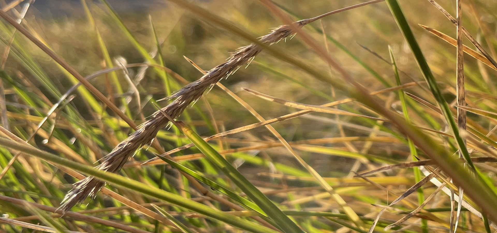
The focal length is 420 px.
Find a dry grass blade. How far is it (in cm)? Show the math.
Pixel: (286, 118)
Edges: (145, 162), (414, 82)
Size in pixels = sqrt((414 - 145)^2 + (162 - 82)^2) = 281 px
Real size ≈ 11.7 cm
Distance from the camera = focal length * real size / size in pixels = 420 * 11.7 / 281 = 17.5 cm
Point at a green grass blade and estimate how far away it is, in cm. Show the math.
Pixel: (213, 185)
Edges: (158, 155), (265, 214)
Size in pixels = sqrt((265 - 158)^2 + (214 - 155)^2) = 122 px
Real size ≈ 4.5 cm
Distance from the camera = focal length * real size / size in pixels = 420 * 4.5 / 122 = 15.5 cm
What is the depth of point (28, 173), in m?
0.23
